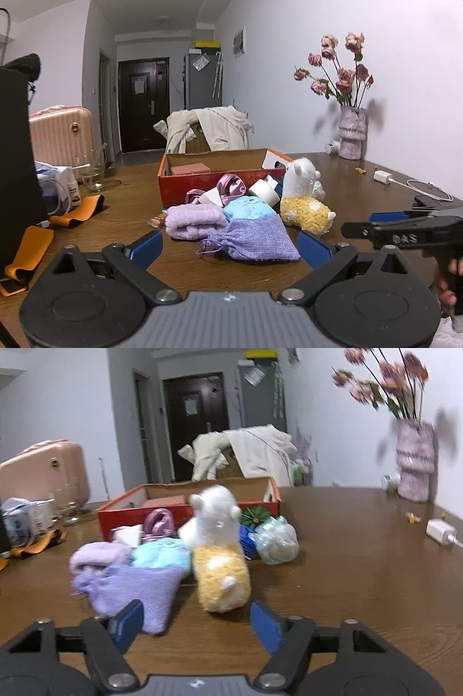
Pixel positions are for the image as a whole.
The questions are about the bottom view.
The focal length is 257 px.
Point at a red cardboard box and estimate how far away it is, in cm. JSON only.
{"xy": [128, 510], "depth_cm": 42.7}
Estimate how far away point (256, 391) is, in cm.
263.6
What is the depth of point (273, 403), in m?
2.683
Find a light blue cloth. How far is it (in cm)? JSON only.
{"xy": [162, 555], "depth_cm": 33.5}
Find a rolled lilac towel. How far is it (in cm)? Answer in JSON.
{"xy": [97, 557], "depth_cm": 34.3}
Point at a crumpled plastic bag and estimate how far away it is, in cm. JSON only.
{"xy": [276, 538], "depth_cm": 33.6}
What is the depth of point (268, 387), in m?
2.587
